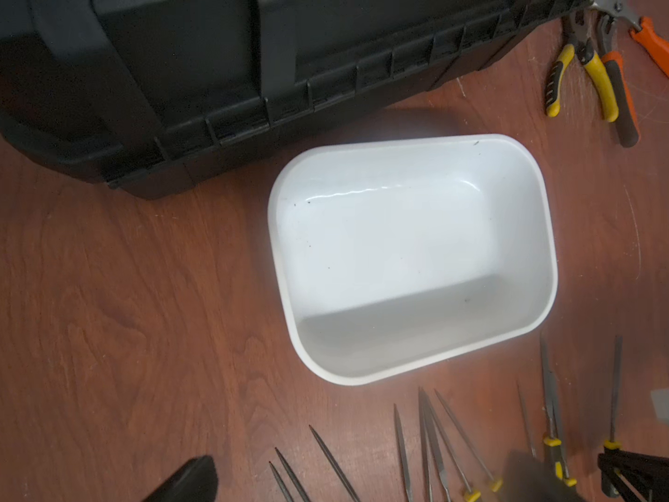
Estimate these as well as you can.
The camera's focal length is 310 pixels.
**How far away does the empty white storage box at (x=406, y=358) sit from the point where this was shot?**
Around 0.252 m

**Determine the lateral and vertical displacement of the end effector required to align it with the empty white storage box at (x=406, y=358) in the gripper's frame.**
0.035 m right, then 0.073 m down

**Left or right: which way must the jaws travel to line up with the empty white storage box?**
Right

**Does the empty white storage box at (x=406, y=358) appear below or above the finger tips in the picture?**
Above

